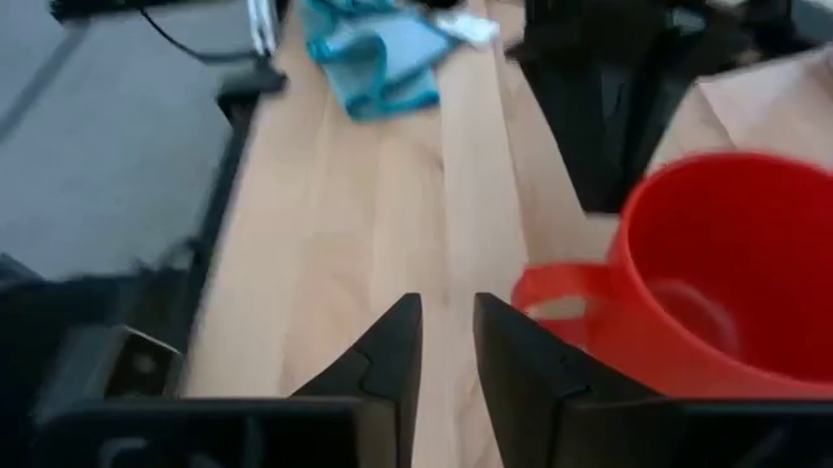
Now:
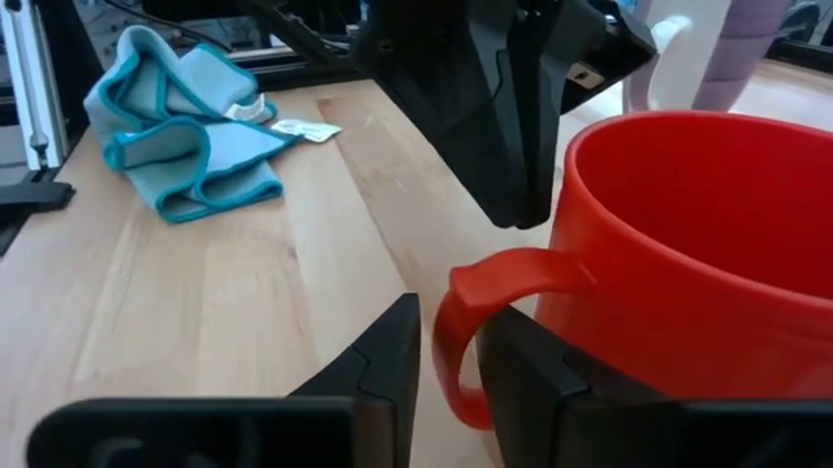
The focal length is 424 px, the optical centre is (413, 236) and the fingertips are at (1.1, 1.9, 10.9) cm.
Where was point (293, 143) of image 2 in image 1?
[455, 47]
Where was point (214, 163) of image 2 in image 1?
[389, 72]
